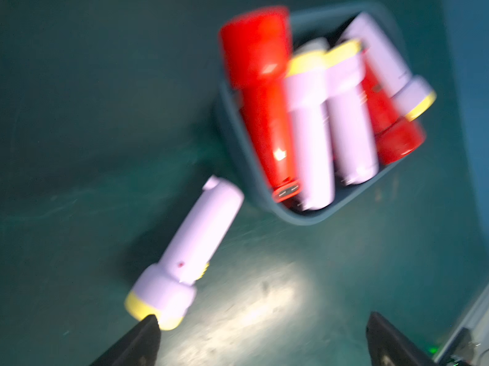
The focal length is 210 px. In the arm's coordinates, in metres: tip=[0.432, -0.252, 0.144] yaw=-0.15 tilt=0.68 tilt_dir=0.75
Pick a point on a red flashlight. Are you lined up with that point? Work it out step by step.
Red flashlight: at (254, 36)
Where the gripper would land, going straight down: (213, 259)
Offset right in the image ≈ 0.009 m
Offset up in the image ≈ 0.147 m
Image right, in the arm's axes = (cos(yaw), sin(yaw)) = (cos(-0.15), sin(-0.15)) = (0.989, -0.149)
Image up, in the arm's axes = (-sin(yaw), cos(yaw)) = (0.149, 0.989)
Move = offset right × image right + offset up × image up = 0.009 × (0.989, -0.149) + 0.147 × (0.149, 0.989) = (0.031, 0.144) m
Goal = tip + move = (0.432, -0.252) + (0.031, 0.144) = (0.463, -0.108) m
Length of the move = √(0.031² + 0.144²) = 0.147 m
Lined up (within 0.02 m)? 0.147 ≥ 0.02, so no
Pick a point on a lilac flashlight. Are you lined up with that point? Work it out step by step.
Lilac flashlight: at (353, 141)
Where the gripper would land, going straight down: (213, 259)
Offset right in the image ≈ 0.128 m
Offset up in the image ≈ 0.104 m
Image right, in the arm's axes = (cos(yaw), sin(yaw)) = (cos(-0.15), sin(-0.15)) = (0.989, -0.149)
Image up, in the arm's axes = (-sin(yaw), cos(yaw)) = (0.149, 0.989)
Move = offset right × image right + offset up × image up = 0.128 × (0.989, -0.149) + 0.104 × (0.149, 0.989) = (0.142, 0.084) m
Goal = tip + move = (0.432, -0.252) + (0.142, 0.084) = (0.574, -0.168) m
Length of the move = √(0.142² + 0.084²) = 0.165 m
Lined up (within 0.02 m)? 0.165 ≥ 0.02, so no
